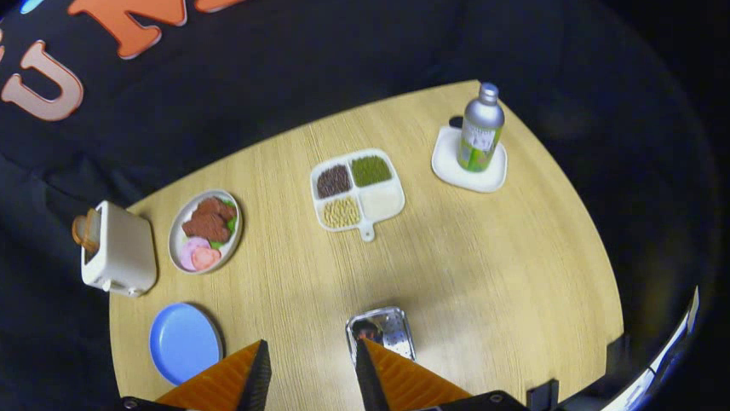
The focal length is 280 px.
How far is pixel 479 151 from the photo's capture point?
1.332 feet

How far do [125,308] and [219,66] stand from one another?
0.696 meters

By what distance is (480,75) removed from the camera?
61.5 centimetres

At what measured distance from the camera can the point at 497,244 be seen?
0.402 metres

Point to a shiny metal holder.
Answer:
[387, 328]

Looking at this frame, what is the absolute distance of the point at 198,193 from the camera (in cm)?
59.6

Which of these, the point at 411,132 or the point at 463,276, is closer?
the point at 463,276

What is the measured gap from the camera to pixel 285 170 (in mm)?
570

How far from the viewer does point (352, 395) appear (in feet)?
1.060

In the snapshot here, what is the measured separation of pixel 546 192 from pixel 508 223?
0.114 metres

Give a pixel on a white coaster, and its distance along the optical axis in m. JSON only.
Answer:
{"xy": [474, 181], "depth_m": 0.456}

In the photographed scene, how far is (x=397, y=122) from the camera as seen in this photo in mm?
573

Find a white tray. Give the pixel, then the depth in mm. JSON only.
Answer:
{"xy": [357, 192], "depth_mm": 487}

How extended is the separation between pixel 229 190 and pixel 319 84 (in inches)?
13.29

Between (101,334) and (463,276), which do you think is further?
(101,334)

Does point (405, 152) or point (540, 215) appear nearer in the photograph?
point (540, 215)

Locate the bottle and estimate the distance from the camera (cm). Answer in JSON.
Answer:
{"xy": [480, 128], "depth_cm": 36.4}

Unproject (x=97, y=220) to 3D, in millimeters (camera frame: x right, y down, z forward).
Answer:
(-567, 18, 395)

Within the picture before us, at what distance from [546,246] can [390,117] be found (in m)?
0.424

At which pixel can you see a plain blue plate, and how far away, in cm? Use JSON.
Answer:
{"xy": [184, 343], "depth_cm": 39.4}

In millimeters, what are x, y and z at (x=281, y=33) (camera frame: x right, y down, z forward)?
(-130, -370, 407)

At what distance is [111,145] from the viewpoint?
0.479m

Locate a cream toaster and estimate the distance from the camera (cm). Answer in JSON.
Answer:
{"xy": [119, 248], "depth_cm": 41.0}
